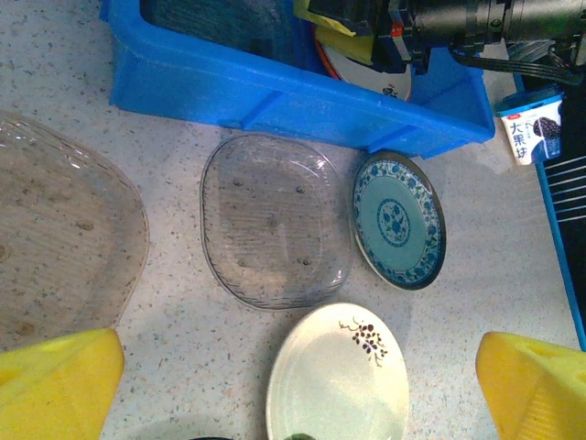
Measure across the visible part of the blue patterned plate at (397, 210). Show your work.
Actual span ≈ 14.9 cm
Edges: (394, 153), (405, 289)
Span in the image = sqrt((405 - 394)^2 + (289 - 153)^2) = 136 px
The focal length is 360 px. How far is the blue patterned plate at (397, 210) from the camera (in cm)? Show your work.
Depth = focal length * actual span / span in the image = 360 * 14.9 / 136 = 39.4 cm
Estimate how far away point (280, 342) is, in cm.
28.3
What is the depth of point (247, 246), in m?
0.285
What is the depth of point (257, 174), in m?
0.306
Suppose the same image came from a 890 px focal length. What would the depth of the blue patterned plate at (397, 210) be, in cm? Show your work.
Depth = focal length * actual span / span in the image = 890 * 14.9 / 136 = 97.5 cm
